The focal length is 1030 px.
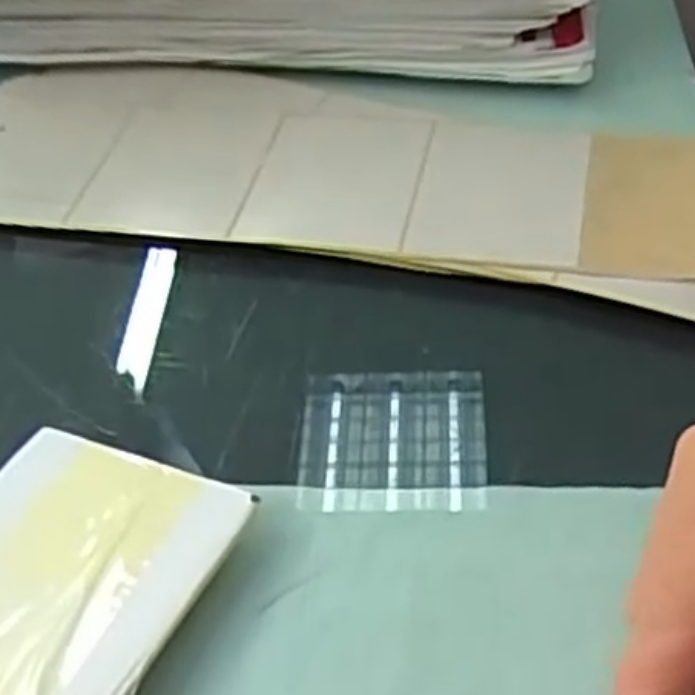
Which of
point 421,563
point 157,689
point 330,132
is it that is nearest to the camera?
point 157,689

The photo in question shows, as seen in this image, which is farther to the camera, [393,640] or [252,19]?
[252,19]

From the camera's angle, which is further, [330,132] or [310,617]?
[330,132]

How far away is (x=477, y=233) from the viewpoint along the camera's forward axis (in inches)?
15.68

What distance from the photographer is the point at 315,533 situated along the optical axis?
1.037 ft

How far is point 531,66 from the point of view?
18.84 inches

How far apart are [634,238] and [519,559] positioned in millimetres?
151

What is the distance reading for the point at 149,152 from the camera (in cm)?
46.5

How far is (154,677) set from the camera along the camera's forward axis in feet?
0.901

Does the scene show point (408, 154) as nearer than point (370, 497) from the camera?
No

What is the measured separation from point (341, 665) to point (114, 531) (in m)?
0.079

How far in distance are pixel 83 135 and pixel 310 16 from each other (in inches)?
4.49

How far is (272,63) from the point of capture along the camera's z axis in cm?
49.8

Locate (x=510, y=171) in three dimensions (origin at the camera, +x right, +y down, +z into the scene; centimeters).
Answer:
(6.7, -7.1, 42.9)

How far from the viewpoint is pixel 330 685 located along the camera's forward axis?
273 millimetres

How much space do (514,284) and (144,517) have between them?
161 mm

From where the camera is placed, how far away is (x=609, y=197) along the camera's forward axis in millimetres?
413

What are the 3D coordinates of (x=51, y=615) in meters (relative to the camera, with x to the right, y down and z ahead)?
(-0.081, 0.074, 0.285)

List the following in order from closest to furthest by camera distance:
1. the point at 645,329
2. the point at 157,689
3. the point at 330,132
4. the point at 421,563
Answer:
1. the point at 157,689
2. the point at 421,563
3. the point at 645,329
4. the point at 330,132

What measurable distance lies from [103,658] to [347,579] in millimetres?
73

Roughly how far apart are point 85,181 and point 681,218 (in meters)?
0.244

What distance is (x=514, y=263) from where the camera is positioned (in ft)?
1.267

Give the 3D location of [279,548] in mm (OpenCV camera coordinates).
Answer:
(-20, 61, 311)
